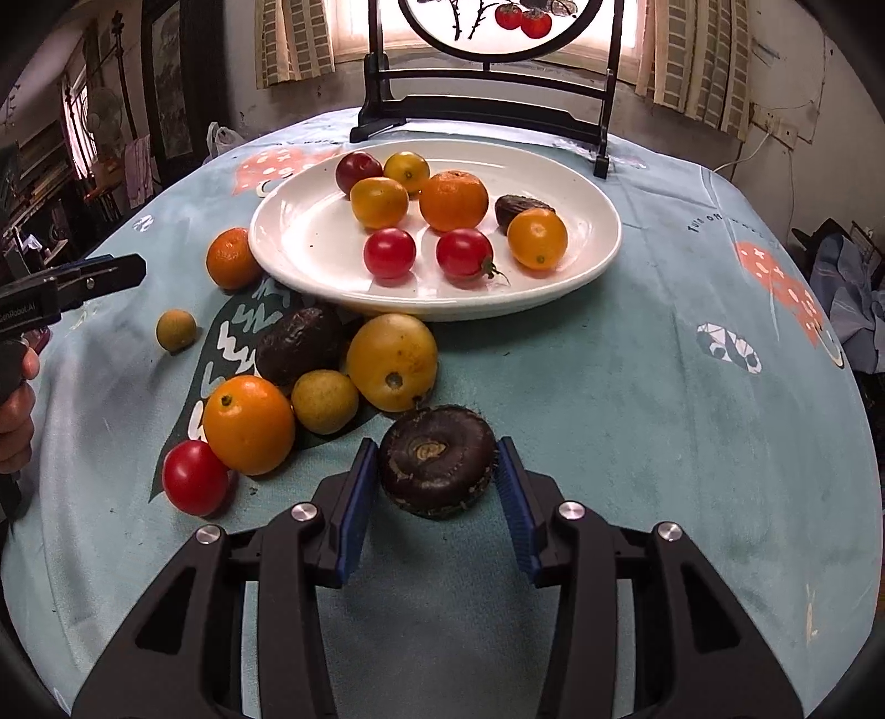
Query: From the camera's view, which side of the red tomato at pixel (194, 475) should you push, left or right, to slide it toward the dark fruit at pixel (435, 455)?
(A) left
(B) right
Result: A
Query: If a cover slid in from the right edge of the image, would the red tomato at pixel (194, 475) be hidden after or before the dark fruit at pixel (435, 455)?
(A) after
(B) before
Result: A
